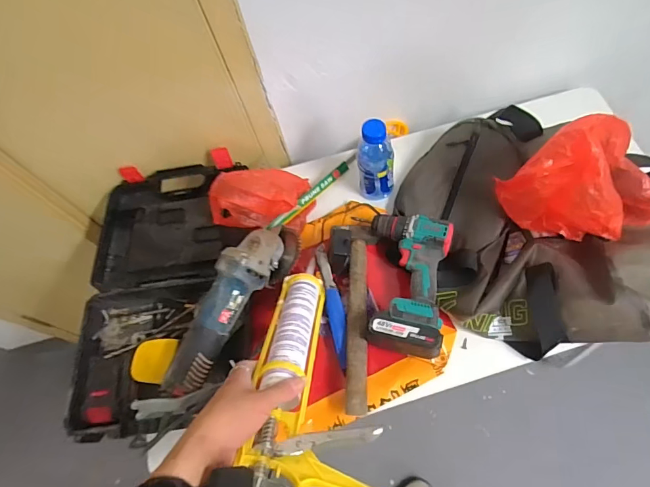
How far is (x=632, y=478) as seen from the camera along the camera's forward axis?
1423 millimetres

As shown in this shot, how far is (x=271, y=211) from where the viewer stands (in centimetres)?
73.7

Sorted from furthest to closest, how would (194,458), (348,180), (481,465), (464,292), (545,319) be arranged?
1. (481,465)
2. (348,180)
3. (464,292)
4. (545,319)
5. (194,458)

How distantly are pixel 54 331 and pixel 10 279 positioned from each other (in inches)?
9.33

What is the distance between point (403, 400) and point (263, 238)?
33.4 cm

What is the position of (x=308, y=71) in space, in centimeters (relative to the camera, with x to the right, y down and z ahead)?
(-2.7, -31.0, 76.2)

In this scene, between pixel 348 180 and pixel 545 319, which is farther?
pixel 348 180

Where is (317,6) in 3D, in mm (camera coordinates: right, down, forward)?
(-11, -399, 711)

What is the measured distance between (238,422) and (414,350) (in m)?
0.295

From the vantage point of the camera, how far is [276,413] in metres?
0.459

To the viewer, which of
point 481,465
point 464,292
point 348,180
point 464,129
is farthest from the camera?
point 481,465

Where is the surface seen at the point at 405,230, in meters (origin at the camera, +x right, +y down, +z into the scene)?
(0.136, -0.022, 0.695)

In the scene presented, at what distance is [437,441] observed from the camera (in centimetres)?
127.4

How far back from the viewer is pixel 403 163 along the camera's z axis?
34.43 inches

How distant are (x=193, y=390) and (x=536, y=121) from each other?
705 millimetres

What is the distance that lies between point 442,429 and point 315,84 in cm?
107.7

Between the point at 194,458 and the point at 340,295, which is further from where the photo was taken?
the point at 340,295

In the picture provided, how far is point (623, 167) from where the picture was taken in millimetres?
617

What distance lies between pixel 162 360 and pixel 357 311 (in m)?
0.317

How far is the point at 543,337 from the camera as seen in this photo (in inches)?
23.65

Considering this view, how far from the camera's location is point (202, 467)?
38.4cm

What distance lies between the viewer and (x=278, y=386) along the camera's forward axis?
1.500 ft

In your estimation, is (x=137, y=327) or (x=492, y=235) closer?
(x=492, y=235)
